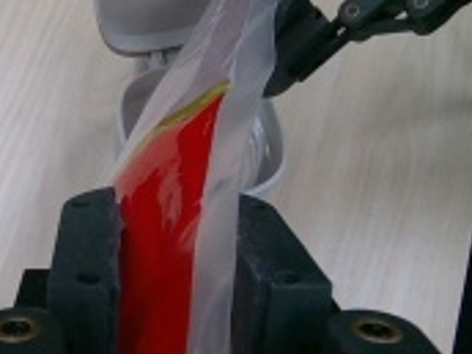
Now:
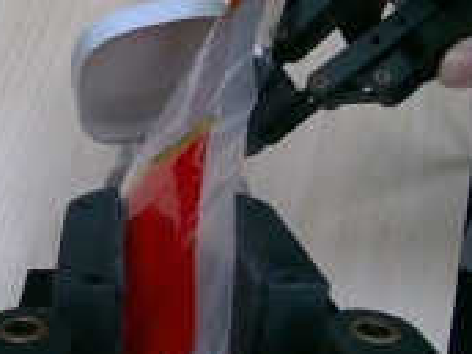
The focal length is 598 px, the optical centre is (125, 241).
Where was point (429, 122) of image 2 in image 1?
[453, 58]
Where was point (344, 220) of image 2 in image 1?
[362, 153]
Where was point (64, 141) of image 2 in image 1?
[77, 67]
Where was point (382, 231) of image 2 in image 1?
[401, 165]
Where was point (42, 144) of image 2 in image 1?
[55, 69]
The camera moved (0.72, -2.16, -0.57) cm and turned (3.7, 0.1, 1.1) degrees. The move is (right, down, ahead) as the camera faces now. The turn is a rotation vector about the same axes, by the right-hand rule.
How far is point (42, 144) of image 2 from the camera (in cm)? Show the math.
Match in image 1: (55, 69)
Lens distortion: small
With the camera's turn undone = (55, 69) rotated by (-3.7, -0.1, -1.1) degrees = (52, 111)
Shift in y = 111 - 144 = -33 px
Pixels from centre = 111 - 241 = -130 px
Depth = (focal length * move down - pixels from centre * move ahead) / shift = (598 * (-2.16) - (-130) * (-0.57)) / (-33) = (-1291.68 - 74.1) / (-33) = -1365.78 / (-33) = 41.4 cm
